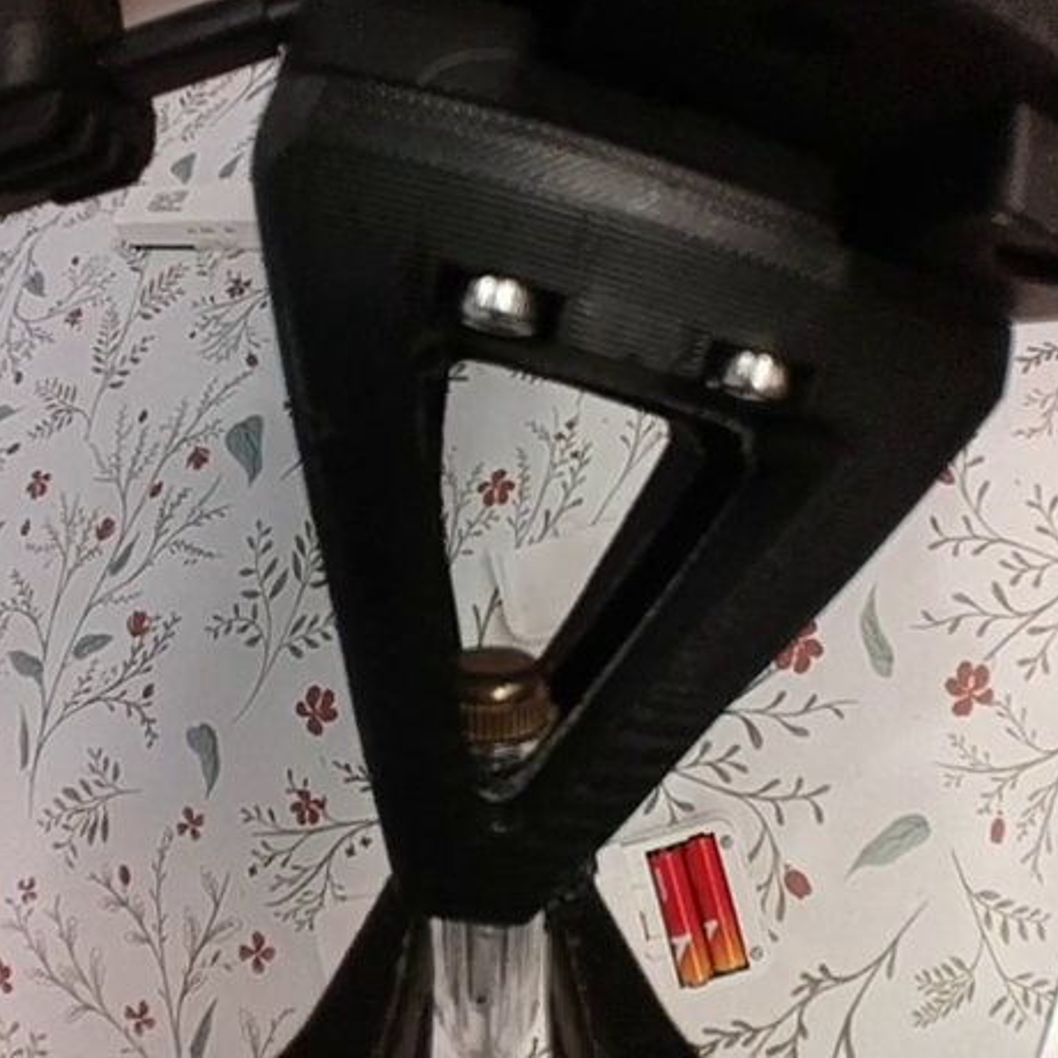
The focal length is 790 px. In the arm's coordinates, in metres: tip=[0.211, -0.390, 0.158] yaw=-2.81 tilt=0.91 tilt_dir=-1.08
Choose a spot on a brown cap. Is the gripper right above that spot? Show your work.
Brown cap: pixel (507, 707)
Spot straight below the gripper: (588, 863)
Error right in the image ≈ 0.006 m (measured parallel to the ground, though from here the point appears left of the landing spot)
Error up in the image ≈ 0.021 m
Image right, in the arm's axes = (cos(yaw), sin(yaw)) = (cos(-2.81), sin(-2.81)) = (-0.946, -0.326)
Image up, in the arm's axes = (-sin(yaw), cos(yaw)) = (0.326, -0.946)
Move = error right × image right + error up × image up = 0.006 × (-0.946, -0.326) + 0.021 × (0.326, -0.946) = (0.001, -0.022) m
Target = tip + move = (0.211, -0.390) + (0.001, -0.022) = (0.212, -0.412) m
Length of the move = √(0.001² + (-0.022)²) = 0.022 m
Lined up (within 0.02 m)? 0.022 ≥ 0.02, so no
